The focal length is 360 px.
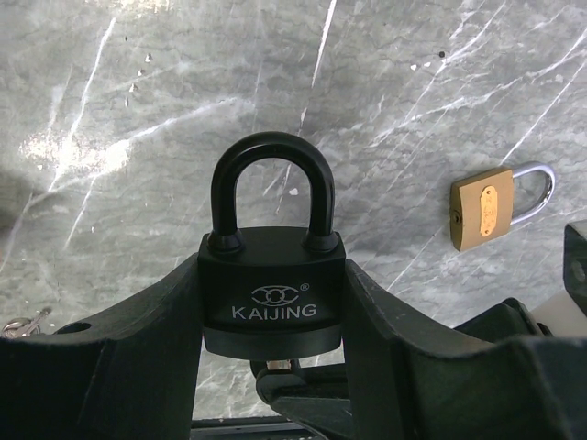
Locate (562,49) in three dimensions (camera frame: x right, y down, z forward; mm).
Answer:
(207, -133, 272)

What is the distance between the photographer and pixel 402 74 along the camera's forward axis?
0.821 ft

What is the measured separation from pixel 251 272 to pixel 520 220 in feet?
1.011

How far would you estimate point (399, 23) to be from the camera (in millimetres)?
234

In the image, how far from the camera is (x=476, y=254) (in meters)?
0.351

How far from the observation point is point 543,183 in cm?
33.1

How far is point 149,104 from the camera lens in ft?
0.720

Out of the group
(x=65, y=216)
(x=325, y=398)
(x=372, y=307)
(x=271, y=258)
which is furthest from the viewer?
(x=65, y=216)

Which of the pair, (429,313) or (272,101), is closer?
(272,101)

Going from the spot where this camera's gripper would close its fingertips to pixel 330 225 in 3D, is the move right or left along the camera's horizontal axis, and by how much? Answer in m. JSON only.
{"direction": "right", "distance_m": 0.020}

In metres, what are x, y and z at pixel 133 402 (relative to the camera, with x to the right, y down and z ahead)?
(-0.032, 0.037, 0.073)

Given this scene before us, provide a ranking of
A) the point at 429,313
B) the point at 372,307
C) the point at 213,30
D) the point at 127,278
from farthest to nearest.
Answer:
the point at 429,313
the point at 127,278
the point at 213,30
the point at 372,307

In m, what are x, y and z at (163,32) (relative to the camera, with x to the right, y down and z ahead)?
(-0.074, -0.109, 0.204)

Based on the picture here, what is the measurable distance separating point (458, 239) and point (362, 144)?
13.2 cm

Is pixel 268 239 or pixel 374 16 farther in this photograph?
pixel 374 16

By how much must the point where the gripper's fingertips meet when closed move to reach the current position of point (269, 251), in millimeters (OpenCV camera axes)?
(-3, -7, -18)

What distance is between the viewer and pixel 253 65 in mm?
224

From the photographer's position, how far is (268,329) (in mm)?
131

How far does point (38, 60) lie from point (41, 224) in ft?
0.333

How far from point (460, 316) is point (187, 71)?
35.9 cm

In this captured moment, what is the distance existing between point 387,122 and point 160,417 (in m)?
0.237

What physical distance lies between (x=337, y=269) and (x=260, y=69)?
0.503 ft

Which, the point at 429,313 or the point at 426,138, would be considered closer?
the point at 426,138

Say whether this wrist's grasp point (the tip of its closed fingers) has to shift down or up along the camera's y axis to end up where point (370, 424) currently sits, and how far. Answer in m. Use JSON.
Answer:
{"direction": "down", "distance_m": 0.034}

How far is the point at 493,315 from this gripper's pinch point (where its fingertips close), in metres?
0.105

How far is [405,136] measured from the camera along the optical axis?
0.272 metres

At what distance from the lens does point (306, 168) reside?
121 millimetres
